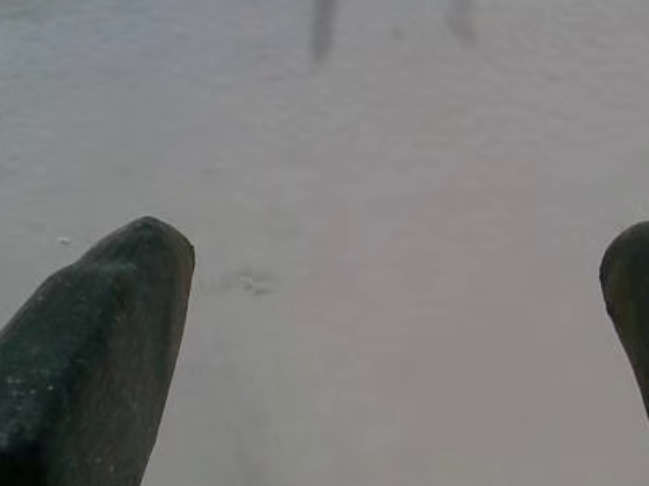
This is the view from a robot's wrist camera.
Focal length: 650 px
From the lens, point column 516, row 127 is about 265 mm away.
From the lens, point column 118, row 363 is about 74 mm away.
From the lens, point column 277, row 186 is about 287 mm away.
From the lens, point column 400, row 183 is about 284 mm away.
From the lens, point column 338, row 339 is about 343 mm away.
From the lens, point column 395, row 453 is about 400 mm away.
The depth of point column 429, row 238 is 302 mm.
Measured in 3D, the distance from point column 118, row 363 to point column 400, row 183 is 221 mm.
